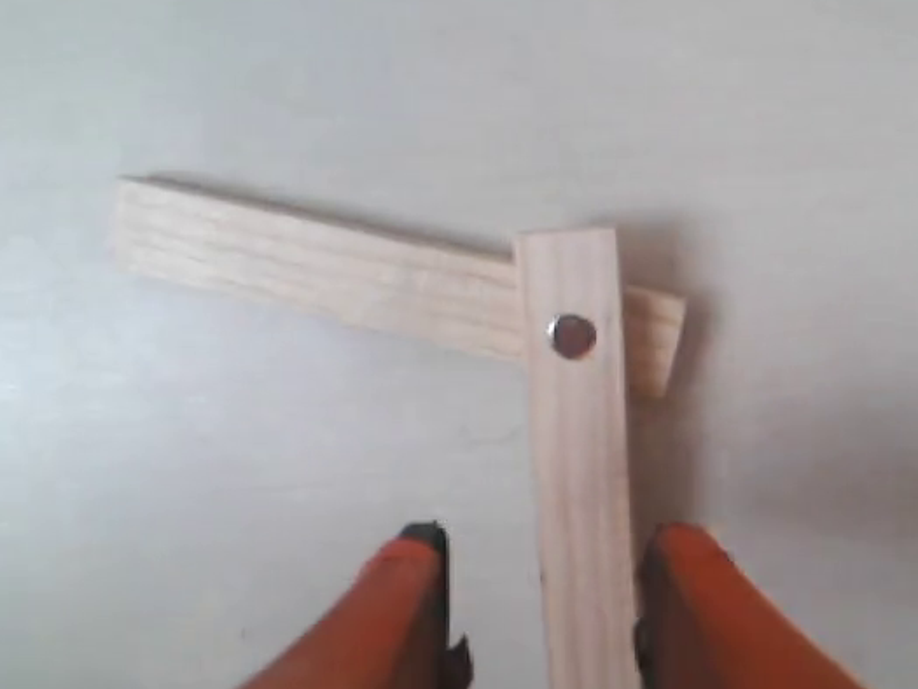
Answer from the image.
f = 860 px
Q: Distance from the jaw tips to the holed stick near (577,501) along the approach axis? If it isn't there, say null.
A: about 0.026 meters
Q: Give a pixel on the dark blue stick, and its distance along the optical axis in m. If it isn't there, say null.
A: null
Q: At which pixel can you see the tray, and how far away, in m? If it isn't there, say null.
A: null
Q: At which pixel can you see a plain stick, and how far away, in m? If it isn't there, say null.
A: (324,268), 0.159 meters
